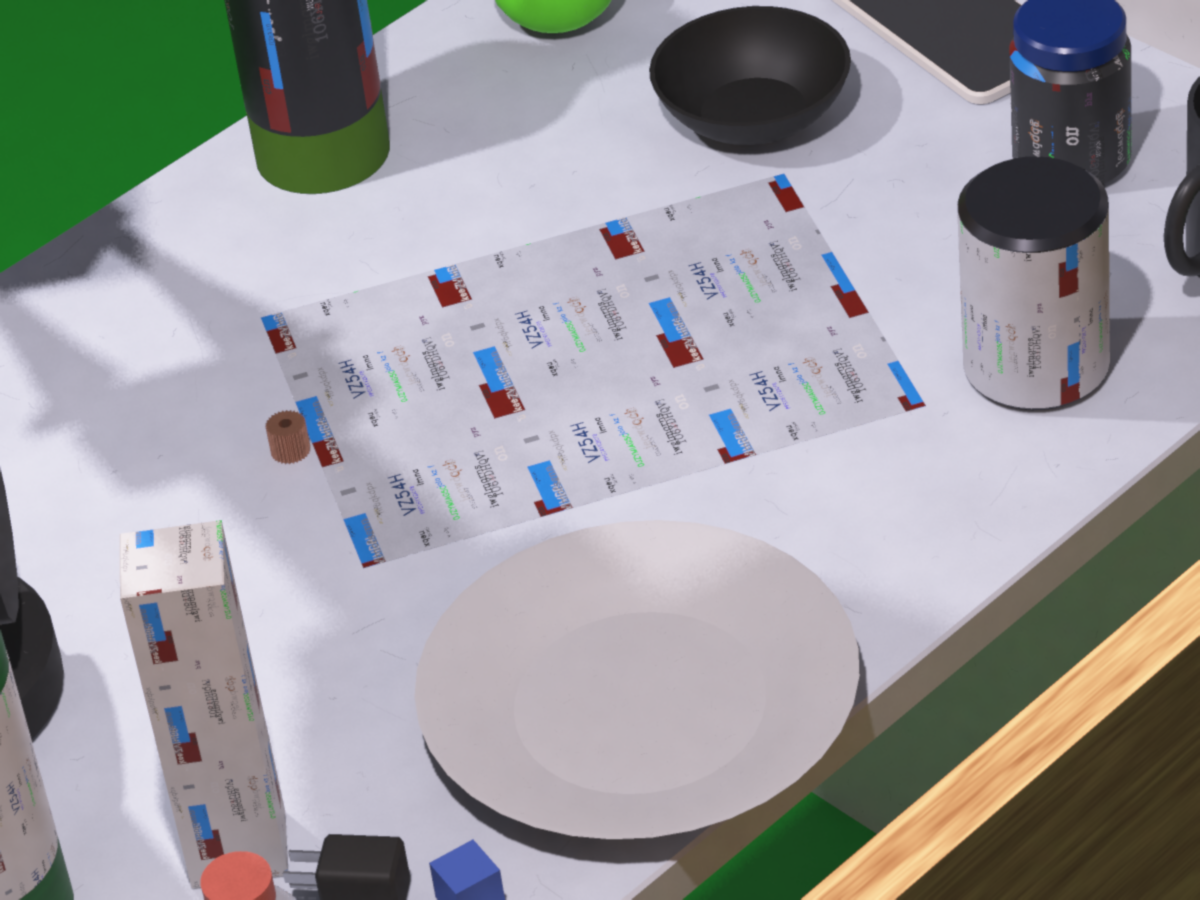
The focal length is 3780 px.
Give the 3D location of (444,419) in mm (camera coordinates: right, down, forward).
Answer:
(-80, -16, 1938)

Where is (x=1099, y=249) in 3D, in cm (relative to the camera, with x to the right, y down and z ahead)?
(24.4, -9.8, 184.7)

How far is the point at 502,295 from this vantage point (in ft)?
6.59

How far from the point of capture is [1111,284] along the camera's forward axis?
1.97 metres

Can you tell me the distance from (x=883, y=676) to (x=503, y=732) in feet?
0.59

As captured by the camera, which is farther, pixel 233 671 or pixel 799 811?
pixel 799 811

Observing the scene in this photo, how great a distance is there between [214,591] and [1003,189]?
19.13 inches

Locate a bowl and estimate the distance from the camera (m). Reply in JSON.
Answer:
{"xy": [750, 73], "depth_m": 2.126}

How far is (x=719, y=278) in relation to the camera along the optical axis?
200.2 cm

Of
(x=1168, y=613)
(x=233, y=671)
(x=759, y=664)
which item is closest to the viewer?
(x=1168, y=613)

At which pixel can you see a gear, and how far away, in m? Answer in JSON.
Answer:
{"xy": [288, 437], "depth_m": 1.912}

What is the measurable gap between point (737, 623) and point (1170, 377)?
0.906ft

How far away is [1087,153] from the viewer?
200.5 cm

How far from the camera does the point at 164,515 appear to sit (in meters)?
1.90

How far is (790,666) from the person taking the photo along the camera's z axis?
1770mm

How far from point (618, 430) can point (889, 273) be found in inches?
7.12

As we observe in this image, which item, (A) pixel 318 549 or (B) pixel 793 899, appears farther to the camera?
(B) pixel 793 899

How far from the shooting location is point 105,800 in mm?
1760

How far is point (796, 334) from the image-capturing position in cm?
196.2
